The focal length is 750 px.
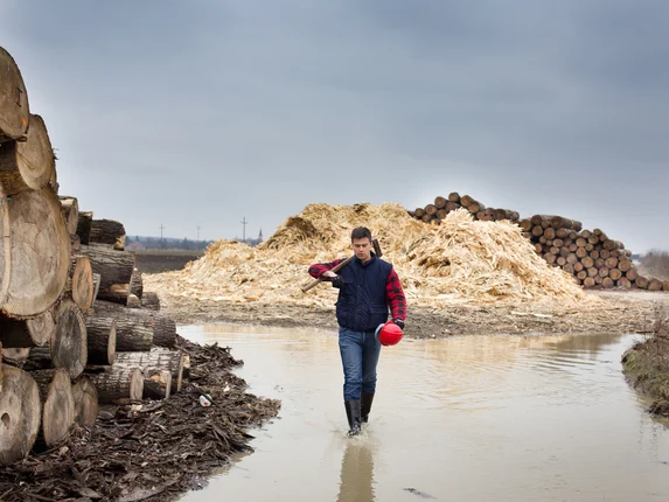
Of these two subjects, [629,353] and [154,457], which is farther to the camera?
[629,353]

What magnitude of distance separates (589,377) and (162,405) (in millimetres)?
6310

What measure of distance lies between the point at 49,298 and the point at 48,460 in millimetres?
1182

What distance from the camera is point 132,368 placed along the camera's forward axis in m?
7.18

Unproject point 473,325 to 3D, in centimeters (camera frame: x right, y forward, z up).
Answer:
(313, 1700, -167)

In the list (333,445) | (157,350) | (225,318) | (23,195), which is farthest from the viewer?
(225,318)

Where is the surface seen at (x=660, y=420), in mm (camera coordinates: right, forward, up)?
(3497, 8100, -1824)

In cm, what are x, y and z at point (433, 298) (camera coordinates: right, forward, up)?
(268, 2035, -128)

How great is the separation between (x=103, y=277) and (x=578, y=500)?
580cm

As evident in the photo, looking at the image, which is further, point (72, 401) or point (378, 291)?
point (378, 291)

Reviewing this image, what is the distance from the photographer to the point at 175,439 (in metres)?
6.45

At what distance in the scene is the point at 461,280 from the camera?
21.8 m

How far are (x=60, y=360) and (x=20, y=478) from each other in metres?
1.21

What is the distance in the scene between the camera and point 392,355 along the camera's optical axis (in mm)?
12379

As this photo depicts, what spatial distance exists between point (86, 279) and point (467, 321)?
1179cm

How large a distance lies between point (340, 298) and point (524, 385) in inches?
154

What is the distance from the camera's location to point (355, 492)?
5665mm

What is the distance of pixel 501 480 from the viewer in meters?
5.96

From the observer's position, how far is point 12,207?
5.28 m

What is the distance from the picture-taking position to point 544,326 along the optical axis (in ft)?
56.8

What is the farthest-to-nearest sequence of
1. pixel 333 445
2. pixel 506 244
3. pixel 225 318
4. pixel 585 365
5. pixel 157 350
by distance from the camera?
pixel 506 244
pixel 225 318
pixel 585 365
pixel 157 350
pixel 333 445

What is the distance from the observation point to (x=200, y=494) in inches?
215

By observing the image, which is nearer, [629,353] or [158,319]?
[158,319]
